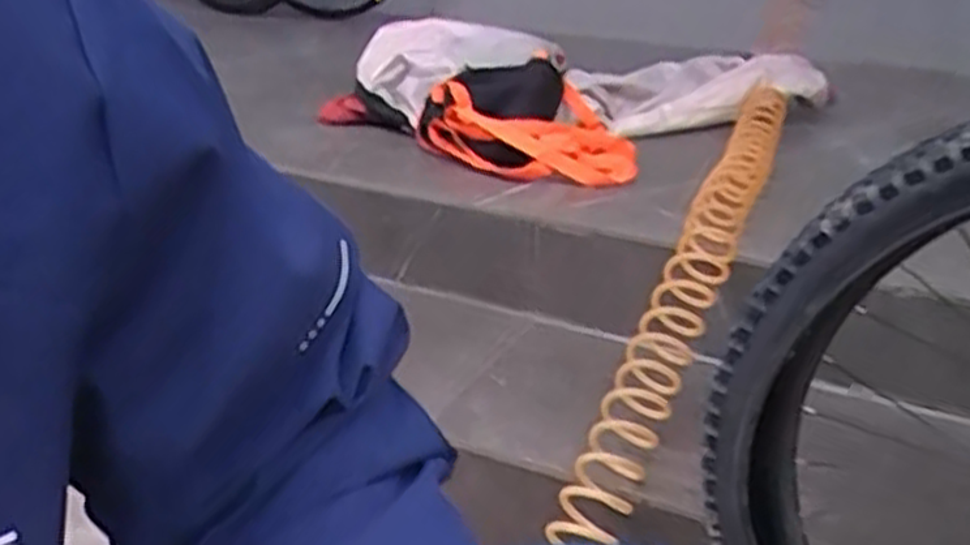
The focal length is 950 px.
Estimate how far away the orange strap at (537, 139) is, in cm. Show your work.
Edges: (417, 131), (636, 152)
Real size ≈ 34.1 cm
Size in pixels = √((636 − 417)² + (152 − 131)²) = 220 px
Depth = focal length × real size / size in pixels = 950 × 34.1 / 220 = 147.2 cm
